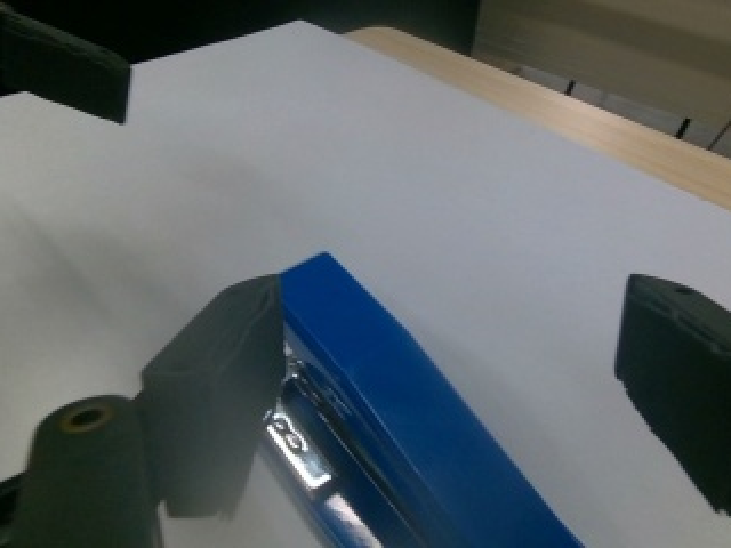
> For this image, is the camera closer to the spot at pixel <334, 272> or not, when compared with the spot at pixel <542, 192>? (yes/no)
yes
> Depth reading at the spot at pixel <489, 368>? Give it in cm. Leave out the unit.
19.0
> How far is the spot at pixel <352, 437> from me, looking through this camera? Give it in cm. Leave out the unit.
14.2
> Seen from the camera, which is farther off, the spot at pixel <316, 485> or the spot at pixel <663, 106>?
spot at pixel <663, 106>
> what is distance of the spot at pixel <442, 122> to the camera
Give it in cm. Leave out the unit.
33.4
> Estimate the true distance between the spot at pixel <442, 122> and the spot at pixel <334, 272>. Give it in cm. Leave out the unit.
22.3
